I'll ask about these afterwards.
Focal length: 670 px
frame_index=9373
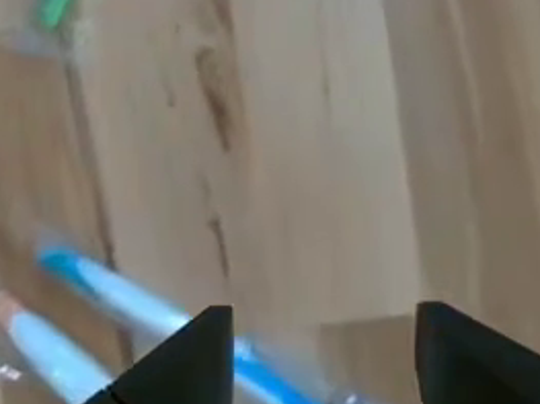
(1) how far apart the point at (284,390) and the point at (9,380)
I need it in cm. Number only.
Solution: 8.4
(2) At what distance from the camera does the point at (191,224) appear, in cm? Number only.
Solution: 19.8
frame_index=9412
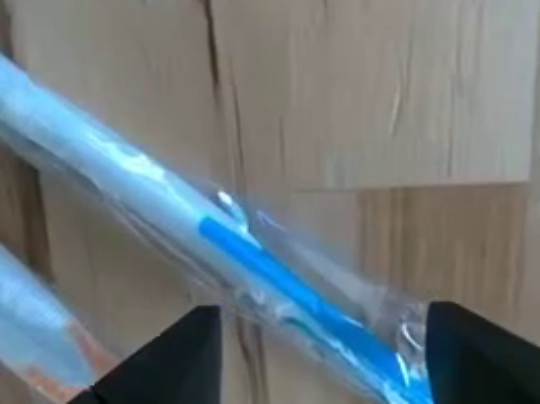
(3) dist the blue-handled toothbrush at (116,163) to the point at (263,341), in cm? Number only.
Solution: 4.3
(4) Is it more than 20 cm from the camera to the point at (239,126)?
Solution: No
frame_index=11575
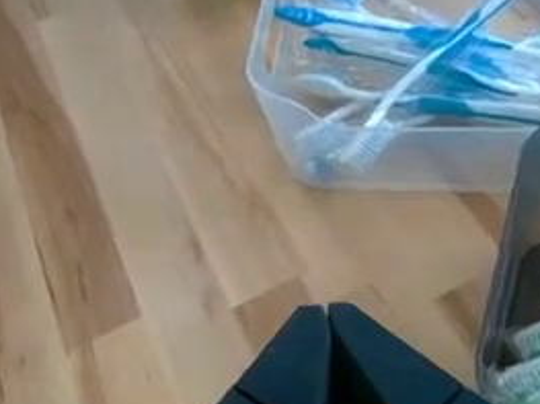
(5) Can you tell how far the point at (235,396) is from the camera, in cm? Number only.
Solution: 7.2
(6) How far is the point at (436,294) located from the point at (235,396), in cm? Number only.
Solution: 27.1
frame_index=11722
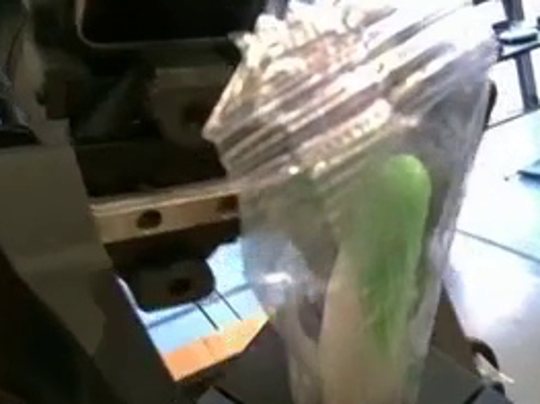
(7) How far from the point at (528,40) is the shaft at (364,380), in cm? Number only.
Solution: 285.3
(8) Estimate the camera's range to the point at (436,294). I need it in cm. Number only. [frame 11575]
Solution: 32.8
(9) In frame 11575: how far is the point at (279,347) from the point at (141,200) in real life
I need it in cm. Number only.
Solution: 31.7
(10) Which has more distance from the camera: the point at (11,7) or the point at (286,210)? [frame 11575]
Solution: point at (11,7)
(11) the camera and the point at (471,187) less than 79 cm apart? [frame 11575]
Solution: Yes
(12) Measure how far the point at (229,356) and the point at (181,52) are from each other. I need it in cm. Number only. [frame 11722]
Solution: 60.2
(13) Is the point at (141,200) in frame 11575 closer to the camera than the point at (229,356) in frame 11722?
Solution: Yes
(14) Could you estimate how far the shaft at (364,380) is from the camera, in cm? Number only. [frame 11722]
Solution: 7.4
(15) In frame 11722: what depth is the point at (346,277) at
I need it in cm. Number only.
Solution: 7.6
